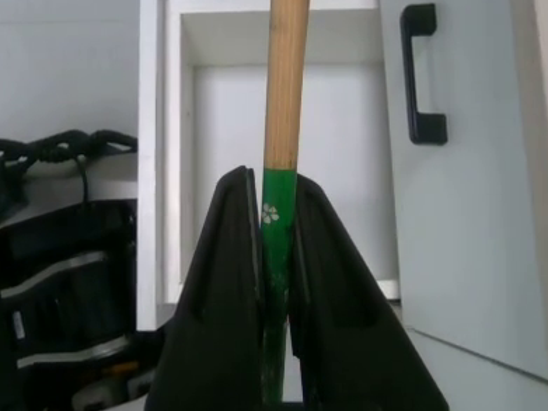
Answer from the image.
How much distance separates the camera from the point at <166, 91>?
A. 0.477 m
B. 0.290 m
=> A.
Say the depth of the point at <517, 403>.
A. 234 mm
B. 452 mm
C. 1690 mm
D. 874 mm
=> A.
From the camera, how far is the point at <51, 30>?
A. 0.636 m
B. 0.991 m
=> B.
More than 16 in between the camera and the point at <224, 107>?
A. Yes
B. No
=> A.
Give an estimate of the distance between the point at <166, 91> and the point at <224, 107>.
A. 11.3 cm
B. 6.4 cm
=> A.
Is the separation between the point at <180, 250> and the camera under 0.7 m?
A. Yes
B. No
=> A.
